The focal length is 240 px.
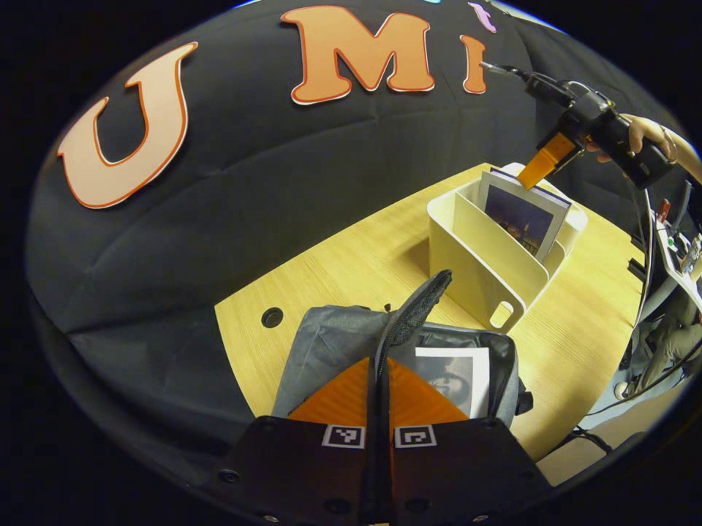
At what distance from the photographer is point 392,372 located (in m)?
0.114

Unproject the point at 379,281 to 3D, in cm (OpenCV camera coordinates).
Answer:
(6.3, 4.6, 50.7)

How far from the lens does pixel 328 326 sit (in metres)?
0.409

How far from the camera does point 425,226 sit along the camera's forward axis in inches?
23.58

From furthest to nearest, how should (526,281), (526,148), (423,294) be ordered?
(526,148) → (526,281) → (423,294)

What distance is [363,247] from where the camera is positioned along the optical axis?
0.590 m

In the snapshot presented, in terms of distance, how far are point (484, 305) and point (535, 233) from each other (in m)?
0.170

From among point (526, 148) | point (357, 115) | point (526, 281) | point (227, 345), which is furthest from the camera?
point (526, 148)

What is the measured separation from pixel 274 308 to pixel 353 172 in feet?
1.314

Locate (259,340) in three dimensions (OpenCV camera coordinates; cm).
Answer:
(-20.1, 19.0, 45.6)

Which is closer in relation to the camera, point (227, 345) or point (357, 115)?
point (357, 115)

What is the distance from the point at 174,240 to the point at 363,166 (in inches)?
17.97

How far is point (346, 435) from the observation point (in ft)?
0.193

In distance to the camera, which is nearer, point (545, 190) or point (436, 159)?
point (545, 190)

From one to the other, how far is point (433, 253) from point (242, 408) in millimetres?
582

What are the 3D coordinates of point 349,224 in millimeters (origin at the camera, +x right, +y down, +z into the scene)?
(-4, -119, 630)

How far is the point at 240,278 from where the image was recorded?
541mm

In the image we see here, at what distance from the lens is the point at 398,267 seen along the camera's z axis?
525 millimetres

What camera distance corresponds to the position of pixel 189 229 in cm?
38.0

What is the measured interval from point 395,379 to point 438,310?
0.365 meters

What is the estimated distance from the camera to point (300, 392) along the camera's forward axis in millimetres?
317

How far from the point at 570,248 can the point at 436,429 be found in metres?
0.558
